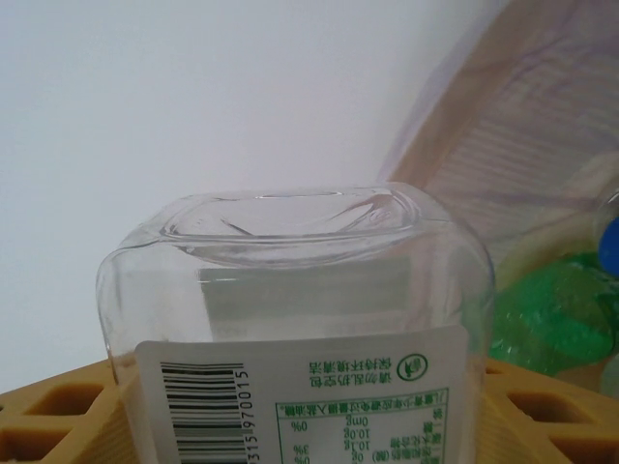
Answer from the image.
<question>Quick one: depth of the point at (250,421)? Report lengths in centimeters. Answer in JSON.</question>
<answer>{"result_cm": 6.5}</answer>
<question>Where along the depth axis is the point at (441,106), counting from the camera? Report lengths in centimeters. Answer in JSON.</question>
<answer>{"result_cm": 19.5}</answer>
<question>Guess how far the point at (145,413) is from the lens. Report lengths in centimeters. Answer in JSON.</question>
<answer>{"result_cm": 6.7}</answer>
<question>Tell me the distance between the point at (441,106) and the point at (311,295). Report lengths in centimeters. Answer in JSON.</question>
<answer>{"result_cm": 16.5}</answer>
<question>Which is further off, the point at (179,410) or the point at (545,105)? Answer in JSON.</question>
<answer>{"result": "point at (545,105)"}</answer>
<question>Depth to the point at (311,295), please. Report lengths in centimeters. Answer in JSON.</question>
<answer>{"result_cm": 6.4}</answer>
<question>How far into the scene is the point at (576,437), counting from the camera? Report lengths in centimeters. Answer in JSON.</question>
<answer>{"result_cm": 5.8}</answer>
